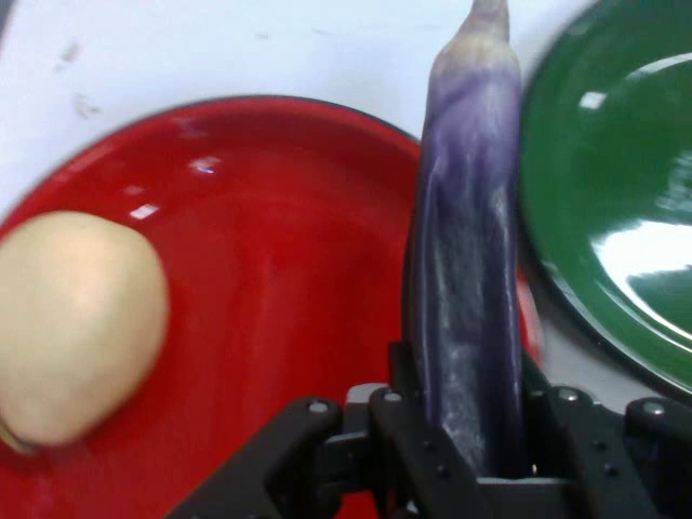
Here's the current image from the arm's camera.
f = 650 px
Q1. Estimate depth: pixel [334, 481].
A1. 134 millimeters

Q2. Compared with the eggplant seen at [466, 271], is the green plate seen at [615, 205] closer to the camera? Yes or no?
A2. no

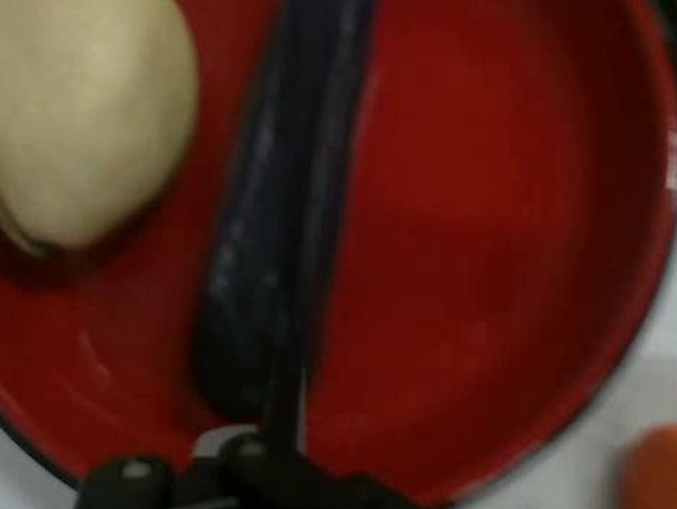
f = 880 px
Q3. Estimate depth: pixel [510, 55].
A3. 305 millimeters

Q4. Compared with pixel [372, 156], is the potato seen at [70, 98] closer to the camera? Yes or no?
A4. yes

